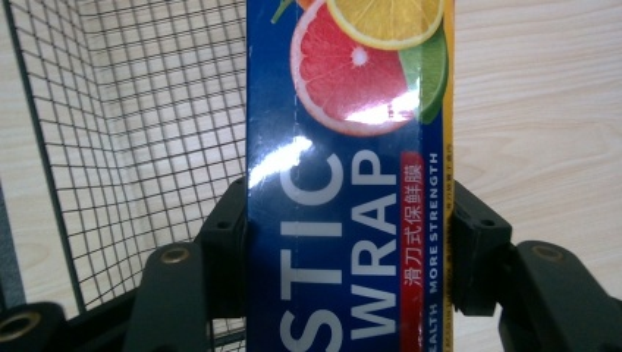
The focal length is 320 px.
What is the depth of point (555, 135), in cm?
27.0
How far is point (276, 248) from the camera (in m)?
0.08
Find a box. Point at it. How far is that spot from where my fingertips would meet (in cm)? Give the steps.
Where the fingertips would meet: at (338, 197), depth ≈ 11.4 cm
Box: at (351, 57), depth ≈ 7.5 cm
Forward = object depth - fingertip depth = 7.5 - 11.4 = -3.9 cm
Right of the fingertips ≈ 0.0 cm
Down from the fingertips ≈ -3.5 cm
Total distance = √(forward² + right² + down²) = √((-3.9)² + 0.0² + (-3.5)²) = 5.2 cm
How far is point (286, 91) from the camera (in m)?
0.08
